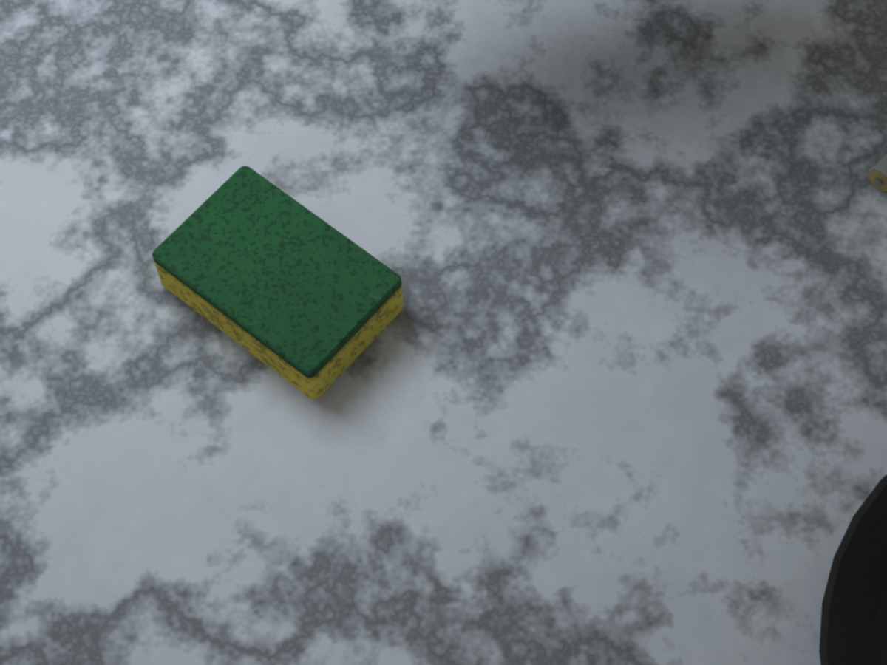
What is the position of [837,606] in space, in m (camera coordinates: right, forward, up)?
(0.164, 0.742, -0.114)

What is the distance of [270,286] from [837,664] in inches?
11.99

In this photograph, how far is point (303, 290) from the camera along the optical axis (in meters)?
0.827

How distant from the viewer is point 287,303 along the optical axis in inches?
32.45

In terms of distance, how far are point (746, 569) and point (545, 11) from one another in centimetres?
32.0

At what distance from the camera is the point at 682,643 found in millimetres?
775

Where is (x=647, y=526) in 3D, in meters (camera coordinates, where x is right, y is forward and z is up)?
(0.091, 0.801, -0.087)

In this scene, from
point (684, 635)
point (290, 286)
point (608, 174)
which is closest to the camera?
point (684, 635)

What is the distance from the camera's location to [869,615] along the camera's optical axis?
769 millimetres

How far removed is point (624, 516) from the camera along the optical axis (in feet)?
2.635

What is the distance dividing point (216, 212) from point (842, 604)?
1.111 feet

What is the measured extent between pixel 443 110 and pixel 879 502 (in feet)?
0.989

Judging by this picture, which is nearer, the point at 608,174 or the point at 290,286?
the point at 290,286

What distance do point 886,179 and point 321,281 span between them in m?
0.280

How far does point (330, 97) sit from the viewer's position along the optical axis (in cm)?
91.3

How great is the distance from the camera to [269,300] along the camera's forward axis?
82.5 centimetres

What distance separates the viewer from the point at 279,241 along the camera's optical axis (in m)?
0.840

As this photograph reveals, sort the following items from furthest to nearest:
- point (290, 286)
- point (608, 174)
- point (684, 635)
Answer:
point (608, 174), point (290, 286), point (684, 635)

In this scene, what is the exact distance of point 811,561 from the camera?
0.791 metres

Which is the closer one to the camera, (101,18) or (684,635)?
(684,635)

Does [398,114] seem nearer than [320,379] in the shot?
No

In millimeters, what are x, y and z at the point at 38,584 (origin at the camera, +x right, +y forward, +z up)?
(-180, 794, -112)

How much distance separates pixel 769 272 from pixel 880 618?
0.179 m
